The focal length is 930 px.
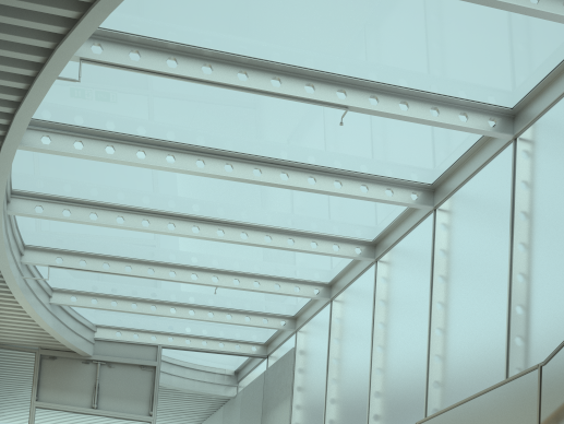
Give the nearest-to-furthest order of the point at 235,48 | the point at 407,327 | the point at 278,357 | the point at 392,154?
the point at 235,48 < the point at 392,154 < the point at 407,327 < the point at 278,357

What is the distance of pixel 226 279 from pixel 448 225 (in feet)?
13.5

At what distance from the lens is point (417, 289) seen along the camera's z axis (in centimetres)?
1084

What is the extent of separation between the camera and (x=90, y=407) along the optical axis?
15.6 meters

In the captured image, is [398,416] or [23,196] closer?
[398,416]

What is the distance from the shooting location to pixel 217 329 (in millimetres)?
16175

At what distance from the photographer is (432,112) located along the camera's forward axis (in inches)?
371

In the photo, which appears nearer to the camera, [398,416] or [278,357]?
[398,416]

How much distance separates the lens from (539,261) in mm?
8319

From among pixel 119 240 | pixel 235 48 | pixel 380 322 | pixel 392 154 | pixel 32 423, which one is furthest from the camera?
pixel 32 423

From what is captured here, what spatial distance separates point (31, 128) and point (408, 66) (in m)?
3.68

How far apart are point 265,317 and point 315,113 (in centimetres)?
637

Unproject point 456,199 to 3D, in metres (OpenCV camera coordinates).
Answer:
(1.85, -0.12, 10.34)

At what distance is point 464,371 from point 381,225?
307cm

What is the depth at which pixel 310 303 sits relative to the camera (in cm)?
1468

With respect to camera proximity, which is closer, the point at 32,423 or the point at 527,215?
the point at 527,215

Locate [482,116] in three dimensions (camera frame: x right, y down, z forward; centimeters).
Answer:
(187, -84, 932)

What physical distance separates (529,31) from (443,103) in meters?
1.19

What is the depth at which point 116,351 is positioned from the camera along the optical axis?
16.1 meters

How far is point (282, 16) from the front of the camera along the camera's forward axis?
8.14 m

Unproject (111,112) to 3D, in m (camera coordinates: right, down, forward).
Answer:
(-1.59, -0.86, 9.54)

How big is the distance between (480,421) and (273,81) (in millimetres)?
4450

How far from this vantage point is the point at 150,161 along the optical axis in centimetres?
1004
